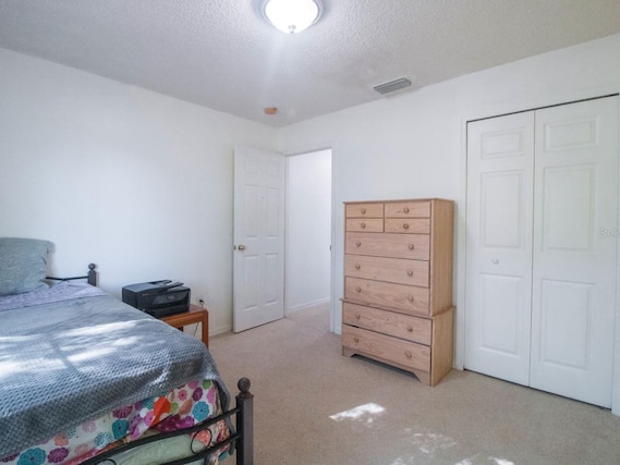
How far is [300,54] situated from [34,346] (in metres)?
2.32

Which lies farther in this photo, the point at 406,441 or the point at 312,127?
the point at 312,127

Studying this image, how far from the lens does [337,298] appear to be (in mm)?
3517

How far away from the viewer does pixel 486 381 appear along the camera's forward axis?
2.52m

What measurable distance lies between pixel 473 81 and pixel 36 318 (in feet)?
11.2

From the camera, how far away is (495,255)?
258cm

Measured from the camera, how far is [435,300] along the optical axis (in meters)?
2.48

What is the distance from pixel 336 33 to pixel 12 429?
241 cm

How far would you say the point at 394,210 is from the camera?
2.63 metres

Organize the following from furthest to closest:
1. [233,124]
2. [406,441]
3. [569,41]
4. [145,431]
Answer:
[233,124] > [569,41] > [406,441] > [145,431]

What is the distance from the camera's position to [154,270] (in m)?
2.97

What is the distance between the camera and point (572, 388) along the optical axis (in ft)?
7.49

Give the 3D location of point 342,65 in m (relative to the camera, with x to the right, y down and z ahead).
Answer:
(0.25, -1.30, 2.48)

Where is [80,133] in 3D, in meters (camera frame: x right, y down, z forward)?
(-1.88, -0.81, 2.50)

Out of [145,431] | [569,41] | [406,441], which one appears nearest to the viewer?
[145,431]

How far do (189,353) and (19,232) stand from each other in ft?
6.41

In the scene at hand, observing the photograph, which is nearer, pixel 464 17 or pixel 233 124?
pixel 464 17

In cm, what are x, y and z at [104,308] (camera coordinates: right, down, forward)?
(-121, 45, 180)

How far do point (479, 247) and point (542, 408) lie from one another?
1.17 metres

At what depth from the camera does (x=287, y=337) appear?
11.1ft

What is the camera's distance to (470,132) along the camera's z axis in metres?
2.67

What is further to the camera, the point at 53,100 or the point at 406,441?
the point at 53,100

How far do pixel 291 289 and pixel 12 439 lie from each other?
3561 mm
